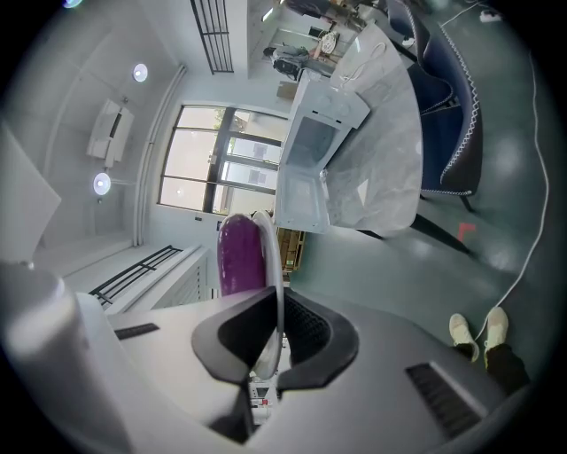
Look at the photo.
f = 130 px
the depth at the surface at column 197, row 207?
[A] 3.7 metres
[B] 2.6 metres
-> A
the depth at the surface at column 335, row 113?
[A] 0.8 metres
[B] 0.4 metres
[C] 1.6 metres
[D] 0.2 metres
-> B
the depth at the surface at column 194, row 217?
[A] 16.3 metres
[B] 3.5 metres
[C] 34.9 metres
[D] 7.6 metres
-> B
